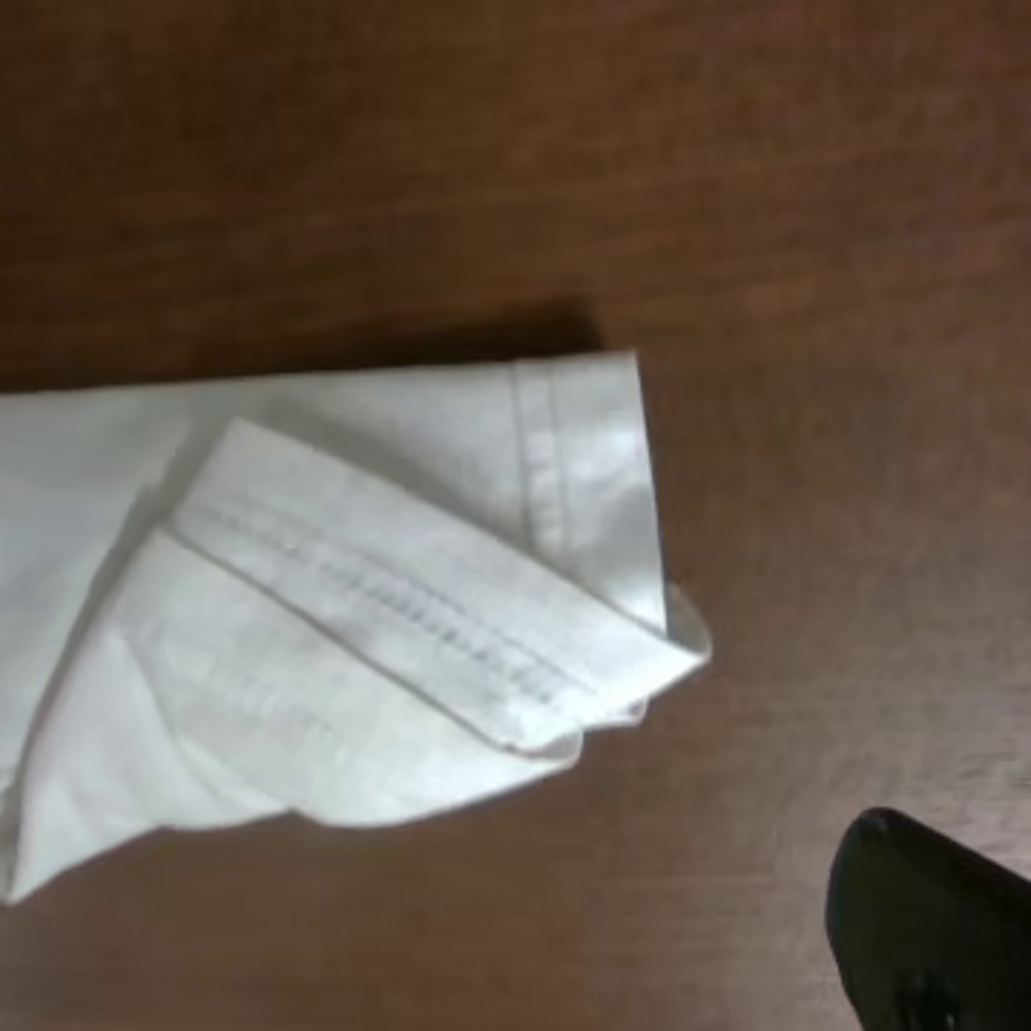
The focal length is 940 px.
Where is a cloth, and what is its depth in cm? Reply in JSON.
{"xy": [113, 613], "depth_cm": 16.1}
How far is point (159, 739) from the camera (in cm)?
16.7
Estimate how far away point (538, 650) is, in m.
0.151
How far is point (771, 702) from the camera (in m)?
0.173
